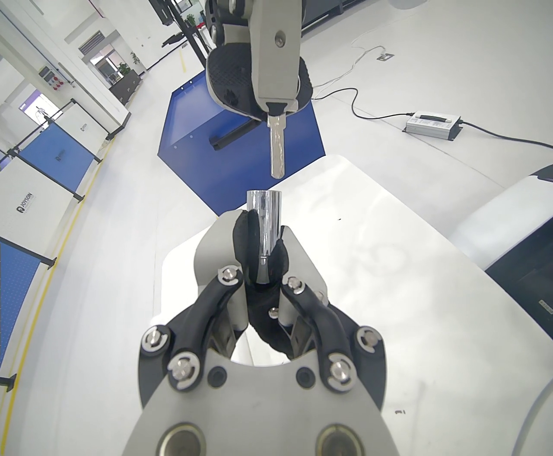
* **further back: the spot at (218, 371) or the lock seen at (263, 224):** the lock seen at (263, 224)
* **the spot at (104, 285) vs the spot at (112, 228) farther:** the spot at (112, 228)
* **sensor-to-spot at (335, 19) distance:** 10 ft
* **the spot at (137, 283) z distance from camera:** 5 ft
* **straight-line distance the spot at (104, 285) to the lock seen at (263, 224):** 7 ft
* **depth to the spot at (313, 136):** 2 ft
